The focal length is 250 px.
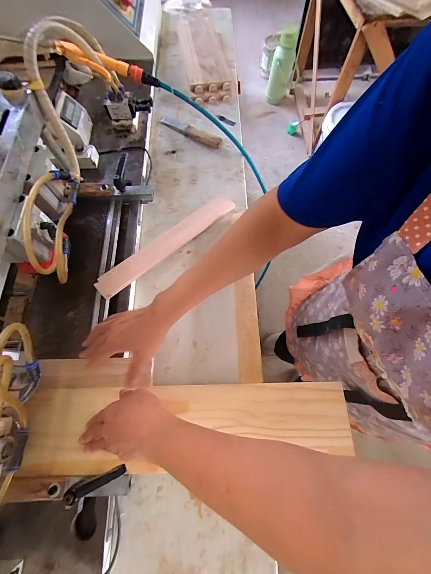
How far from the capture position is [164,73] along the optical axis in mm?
740

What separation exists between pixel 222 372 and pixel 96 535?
293 mm

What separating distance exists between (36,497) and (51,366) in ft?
0.582

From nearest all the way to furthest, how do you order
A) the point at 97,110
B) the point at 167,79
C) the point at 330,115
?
the point at 97,110, the point at 167,79, the point at 330,115

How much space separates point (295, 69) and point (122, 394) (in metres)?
2.589

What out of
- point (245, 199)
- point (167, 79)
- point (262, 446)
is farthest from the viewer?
point (167, 79)

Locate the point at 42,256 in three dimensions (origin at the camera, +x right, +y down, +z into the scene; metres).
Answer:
(-0.289, -0.051, 0.413)

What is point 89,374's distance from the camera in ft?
1.355

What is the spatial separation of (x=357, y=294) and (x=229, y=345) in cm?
25.5

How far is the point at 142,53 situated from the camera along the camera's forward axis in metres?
0.747

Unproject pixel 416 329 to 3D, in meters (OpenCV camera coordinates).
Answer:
(0.170, 0.036, 0.208)

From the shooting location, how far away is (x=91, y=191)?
1.727 feet

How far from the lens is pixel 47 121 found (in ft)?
1.472

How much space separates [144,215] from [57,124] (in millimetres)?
217

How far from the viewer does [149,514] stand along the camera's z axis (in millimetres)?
385

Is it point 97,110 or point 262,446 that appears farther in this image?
point 97,110

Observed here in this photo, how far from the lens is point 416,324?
20.6 centimetres

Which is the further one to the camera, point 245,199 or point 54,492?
point 245,199

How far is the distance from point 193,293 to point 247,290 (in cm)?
15.2

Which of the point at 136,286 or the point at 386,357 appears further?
the point at 136,286

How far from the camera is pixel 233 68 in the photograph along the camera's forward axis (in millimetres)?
802

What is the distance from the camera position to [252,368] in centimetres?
43.7

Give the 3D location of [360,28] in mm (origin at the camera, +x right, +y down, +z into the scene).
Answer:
(670, -1199, 1141)
